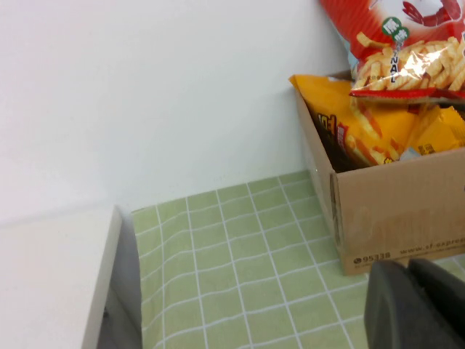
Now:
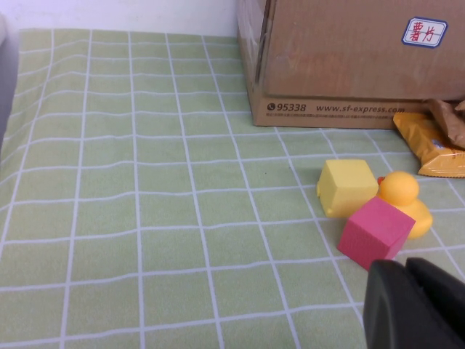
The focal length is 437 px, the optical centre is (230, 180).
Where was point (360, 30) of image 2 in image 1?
[422, 195]
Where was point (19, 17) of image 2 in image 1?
[129, 204]
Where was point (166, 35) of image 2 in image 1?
[247, 185]
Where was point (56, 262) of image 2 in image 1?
out of view
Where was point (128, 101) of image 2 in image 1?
[232, 272]
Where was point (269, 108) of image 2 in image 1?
[355, 262]
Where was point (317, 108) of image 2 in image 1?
[401, 252]
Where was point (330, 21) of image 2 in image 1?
[392, 197]
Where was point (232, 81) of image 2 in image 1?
[315, 225]
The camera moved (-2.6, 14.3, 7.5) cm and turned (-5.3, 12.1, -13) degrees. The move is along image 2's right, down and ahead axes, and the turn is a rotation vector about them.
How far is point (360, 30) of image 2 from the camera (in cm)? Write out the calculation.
In image 1: (422, 195)
Lens distortion: small
With the camera's turn undone = (422, 195) rotated by (5.3, -12.1, 13) degrees = (317, 185)
Disparity in y = 185 - 30 = 155 px
Pixels from centre = 185 - 180 = 5 px
Depth = (focal length * move down - pixels from centre * move ahead) / disparity = (437 * 14.3 - 5 * 7.5) / 155 = (6249.1 - 37.5) / 155 = 6211.6 / 155 = 40.1 cm
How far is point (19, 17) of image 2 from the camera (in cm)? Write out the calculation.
In image 1: (129, 204)
Lens distortion: small
With the camera's turn undone = (129, 204) rotated by (5.3, -12.1, 13) degrees = (27, 128)
Disparity in y = 128 - 17 = 111 px
Pixels from centre = 128 - 180 = -52 px
Depth = (focal length * move down - pixels from centre * move ahead) / disparity = (437 * 14.3 - (-52) * 7.5) / 111 = (6249.1 - (-390)) / 111 = 6639.1 / 111 = 59.8 cm
